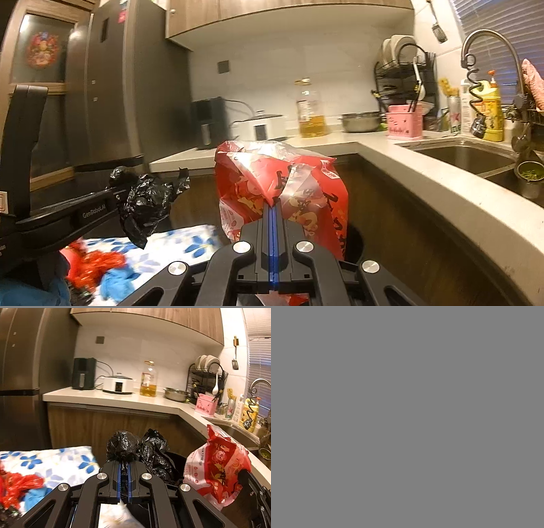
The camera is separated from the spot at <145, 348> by 47.2 inches.
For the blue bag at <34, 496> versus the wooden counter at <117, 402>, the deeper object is the wooden counter.
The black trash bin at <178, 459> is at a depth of 16.3 inches.
